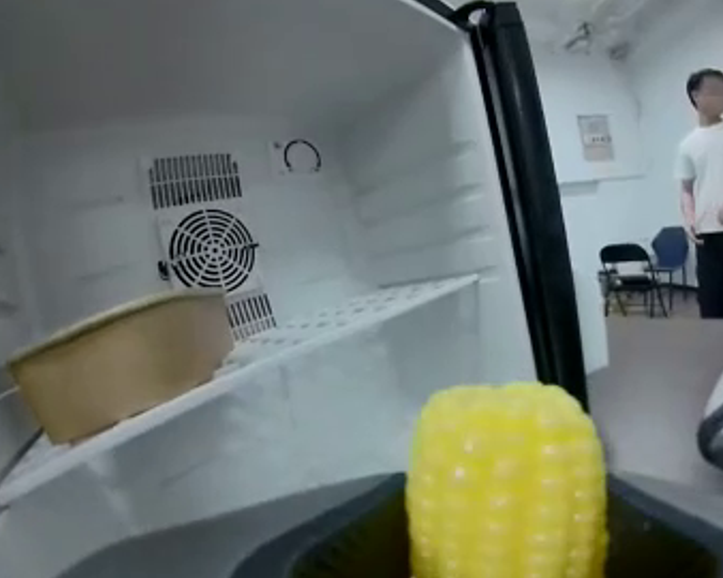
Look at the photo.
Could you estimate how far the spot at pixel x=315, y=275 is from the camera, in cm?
Estimated at 40.4 centimetres.
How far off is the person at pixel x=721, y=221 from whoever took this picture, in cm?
Somewhere near 90.1 centimetres.
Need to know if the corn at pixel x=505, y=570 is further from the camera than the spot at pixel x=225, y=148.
No
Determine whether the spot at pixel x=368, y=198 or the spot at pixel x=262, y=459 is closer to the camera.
It's the spot at pixel x=262, y=459.
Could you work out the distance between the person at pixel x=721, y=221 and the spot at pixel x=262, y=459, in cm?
Around 196.7 centimetres, point to point.
